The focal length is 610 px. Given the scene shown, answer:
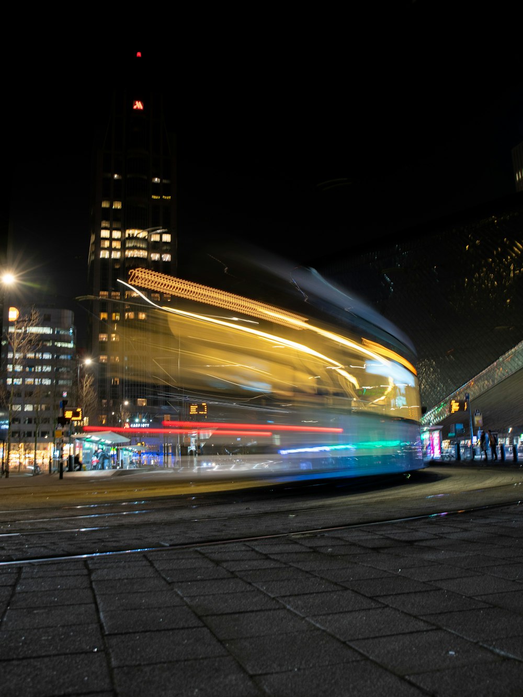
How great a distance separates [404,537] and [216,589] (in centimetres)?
301

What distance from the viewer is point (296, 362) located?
44.1 ft

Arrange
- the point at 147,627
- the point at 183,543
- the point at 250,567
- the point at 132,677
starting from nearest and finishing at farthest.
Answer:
1. the point at 132,677
2. the point at 147,627
3. the point at 250,567
4. the point at 183,543

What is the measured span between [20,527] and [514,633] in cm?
765

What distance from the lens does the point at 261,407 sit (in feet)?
44.6

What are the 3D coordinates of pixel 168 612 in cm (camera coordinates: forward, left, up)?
(386, 59, -167)

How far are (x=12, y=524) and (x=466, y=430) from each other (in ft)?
210

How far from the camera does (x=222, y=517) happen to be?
961 centimetres

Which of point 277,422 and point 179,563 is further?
point 277,422

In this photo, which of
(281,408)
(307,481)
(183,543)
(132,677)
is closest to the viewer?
(132,677)

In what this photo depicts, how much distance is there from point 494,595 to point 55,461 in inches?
1650

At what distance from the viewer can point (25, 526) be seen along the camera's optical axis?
9.22 meters

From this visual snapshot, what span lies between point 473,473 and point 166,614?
729 inches

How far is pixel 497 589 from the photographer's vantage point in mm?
4281

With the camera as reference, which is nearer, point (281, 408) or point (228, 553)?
point (228, 553)

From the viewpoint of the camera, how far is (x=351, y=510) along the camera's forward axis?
32.6 feet

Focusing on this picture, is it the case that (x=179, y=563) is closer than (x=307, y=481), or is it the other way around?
(x=179, y=563)

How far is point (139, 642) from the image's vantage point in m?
3.28

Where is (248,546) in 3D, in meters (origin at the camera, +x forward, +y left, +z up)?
(6.52, 0.14, -2.12)

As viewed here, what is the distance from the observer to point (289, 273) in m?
14.8

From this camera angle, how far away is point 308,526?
26.4 ft

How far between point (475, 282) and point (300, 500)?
7025 cm

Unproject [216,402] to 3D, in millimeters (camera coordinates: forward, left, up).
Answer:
(13820, 1015, -1234)
